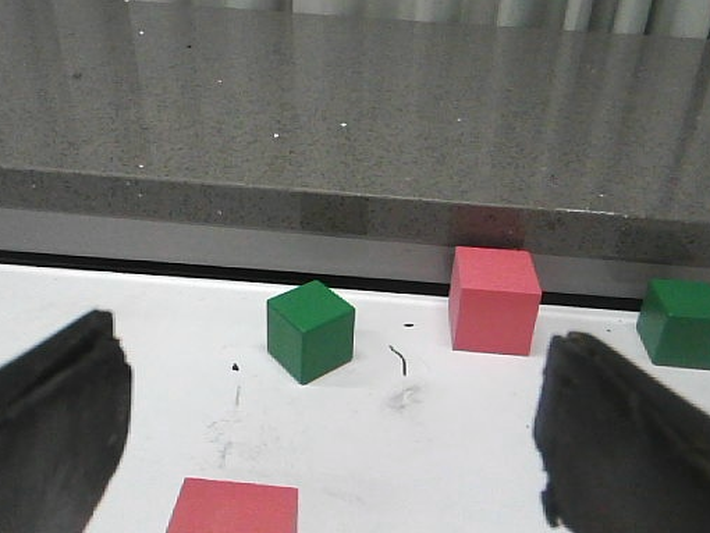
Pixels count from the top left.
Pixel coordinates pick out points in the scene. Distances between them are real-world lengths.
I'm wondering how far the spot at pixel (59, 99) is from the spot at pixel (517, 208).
48.5 centimetres
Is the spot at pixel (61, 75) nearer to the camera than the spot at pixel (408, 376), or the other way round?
The spot at pixel (408, 376)
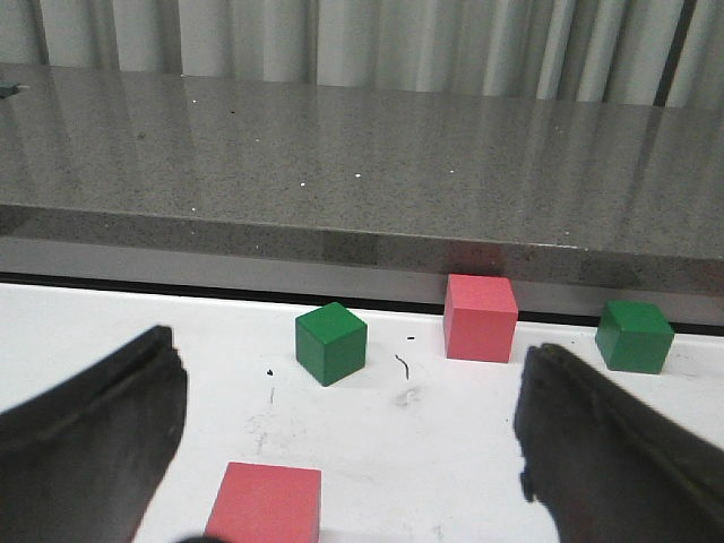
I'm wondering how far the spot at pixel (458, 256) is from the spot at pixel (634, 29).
79.1 centimetres
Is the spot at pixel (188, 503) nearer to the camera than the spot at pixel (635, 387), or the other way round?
The spot at pixel (188, 503)
